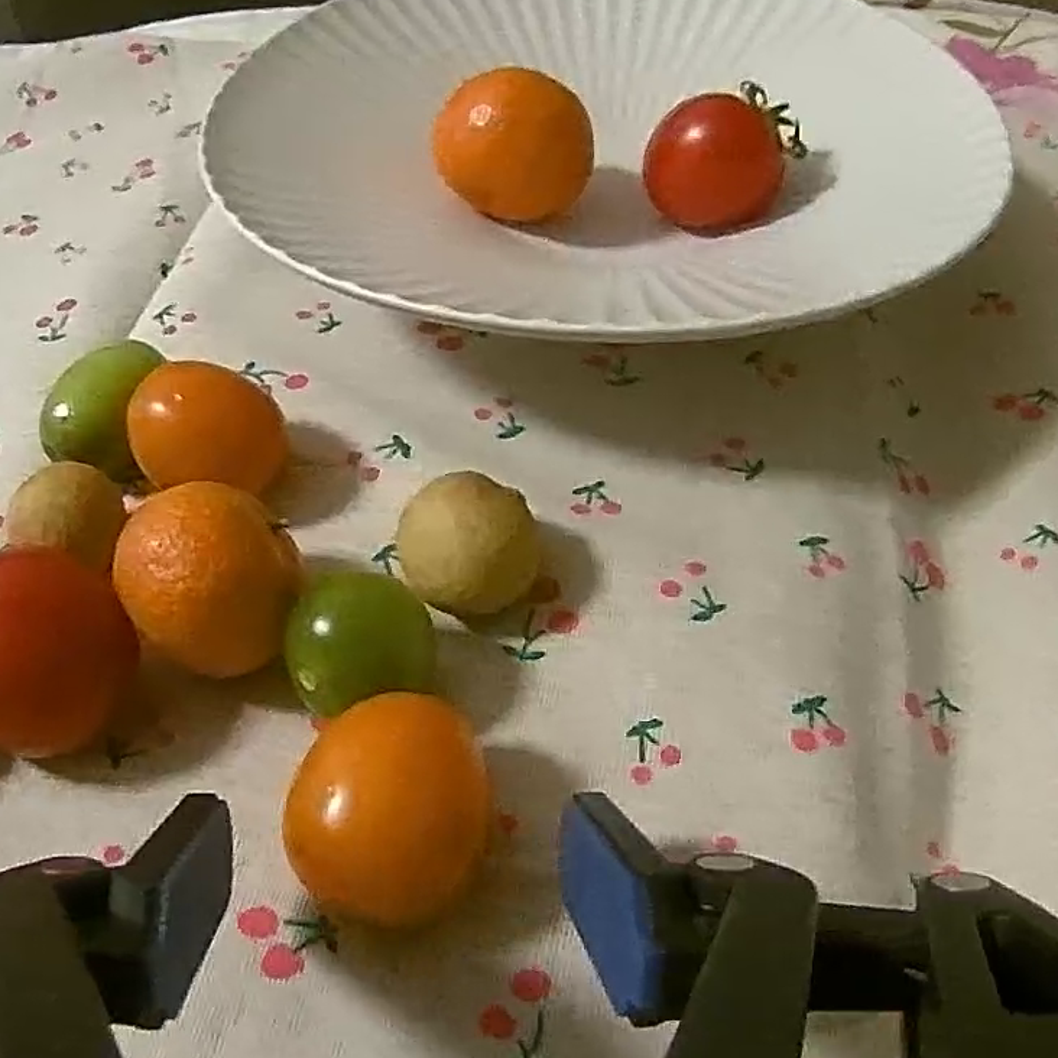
Prompt: Looking at this photo, which side of the red cherry tomato at (716, 155) holds the orange tomato at (194, 416), left or right?
a. left
b. right
Response: a

Prompt: Suppose each object is pasted where the other one was. Is the orange tomato at (194, 416) now to the left or right of the orange fruit at (386, 801)?
a. left
b. right
Response: b

Prompt: Working left-to-right across the frame, which of the orange fruit at (386, 801) and the red cherry tomato at (716, 155) gets handled last, the red cherry tomato at (716, 155) or the orange fruit at (386, 801)?
a. the red cherry tomato
b. the orange fruit
Response: a

Prompt: For which would a laser rangefinder at the camera measure a shorter light flight time: the orange tomato at (194, 416) or the orange fruit at (386, 801)?
a. the orange fruit
b. the orange tomato
Response: a

